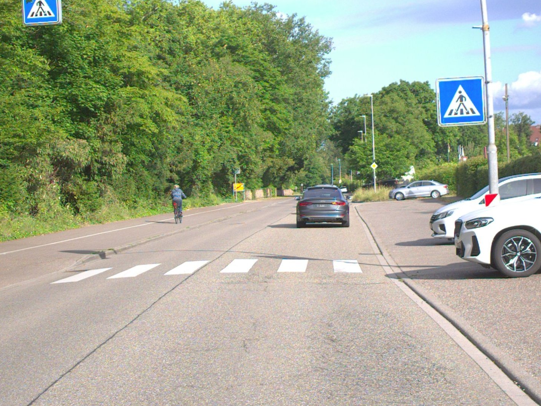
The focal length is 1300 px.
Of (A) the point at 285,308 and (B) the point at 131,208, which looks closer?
(A) the point at 285,308

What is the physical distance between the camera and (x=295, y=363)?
11524mm

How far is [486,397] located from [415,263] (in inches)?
673

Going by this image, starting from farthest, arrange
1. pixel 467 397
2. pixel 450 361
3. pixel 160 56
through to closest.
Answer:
pixel 160 56 > pixel 450 361 > pixel 467 397

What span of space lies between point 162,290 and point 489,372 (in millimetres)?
10426

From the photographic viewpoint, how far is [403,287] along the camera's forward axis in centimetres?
2039

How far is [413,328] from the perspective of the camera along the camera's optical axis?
14299 mm

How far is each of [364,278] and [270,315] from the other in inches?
270

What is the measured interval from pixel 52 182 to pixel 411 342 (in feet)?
123

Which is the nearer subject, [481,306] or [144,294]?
[481,306]

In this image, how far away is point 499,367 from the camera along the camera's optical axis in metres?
11.2

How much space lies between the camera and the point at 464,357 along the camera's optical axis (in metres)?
11.8

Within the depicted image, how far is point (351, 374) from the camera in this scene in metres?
10.9

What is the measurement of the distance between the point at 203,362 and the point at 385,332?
2868 millimetres

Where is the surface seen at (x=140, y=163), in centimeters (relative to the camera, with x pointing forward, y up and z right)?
(6218, 190, -622)

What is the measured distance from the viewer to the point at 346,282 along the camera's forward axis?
21.5m

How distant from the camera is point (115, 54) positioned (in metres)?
56.8

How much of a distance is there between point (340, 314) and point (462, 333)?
97.7 inches

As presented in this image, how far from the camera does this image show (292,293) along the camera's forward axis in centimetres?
1937

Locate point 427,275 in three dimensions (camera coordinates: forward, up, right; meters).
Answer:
(22.86, -1.27, 2.75)

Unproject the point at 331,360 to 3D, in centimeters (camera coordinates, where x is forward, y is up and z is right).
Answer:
(1167, -140, 55)

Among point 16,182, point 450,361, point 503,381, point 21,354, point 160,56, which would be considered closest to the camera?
point 503,381
